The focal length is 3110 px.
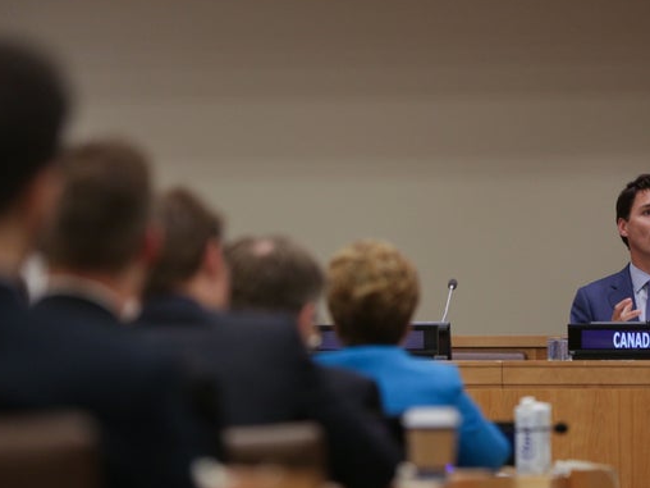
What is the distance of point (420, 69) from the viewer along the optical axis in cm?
1867

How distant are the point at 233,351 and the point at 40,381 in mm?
2251

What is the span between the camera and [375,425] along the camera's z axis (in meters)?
5.70

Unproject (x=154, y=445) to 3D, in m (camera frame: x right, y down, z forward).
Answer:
(-0.16, 0.19, 2.89)

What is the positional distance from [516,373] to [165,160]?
8.14 metres

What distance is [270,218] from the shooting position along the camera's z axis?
18.8 meters

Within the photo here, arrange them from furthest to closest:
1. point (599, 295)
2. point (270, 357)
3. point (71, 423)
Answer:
point (599, 295) → point (270, 357) → point (71, 423)

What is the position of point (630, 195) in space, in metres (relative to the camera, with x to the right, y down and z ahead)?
(1.35, -0.21, 13.72)

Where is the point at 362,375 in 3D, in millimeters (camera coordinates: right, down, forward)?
(73, 257, 6045)

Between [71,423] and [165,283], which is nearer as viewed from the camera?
[71,423]

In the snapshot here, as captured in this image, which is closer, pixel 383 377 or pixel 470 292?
pixel 383 377

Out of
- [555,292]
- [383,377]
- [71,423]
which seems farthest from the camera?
[555,292]

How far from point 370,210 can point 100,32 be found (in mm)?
1988

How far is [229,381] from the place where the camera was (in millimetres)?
5006

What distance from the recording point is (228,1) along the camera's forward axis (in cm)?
1884

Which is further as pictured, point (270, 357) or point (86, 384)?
point (270, 357)

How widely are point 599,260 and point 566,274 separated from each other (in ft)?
0.70

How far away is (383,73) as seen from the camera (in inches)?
737

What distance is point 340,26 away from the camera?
18.7 meters

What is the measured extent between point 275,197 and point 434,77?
1.21m

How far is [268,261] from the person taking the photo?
20.8 feet

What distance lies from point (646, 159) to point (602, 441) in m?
7.72

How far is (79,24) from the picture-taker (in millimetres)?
18996
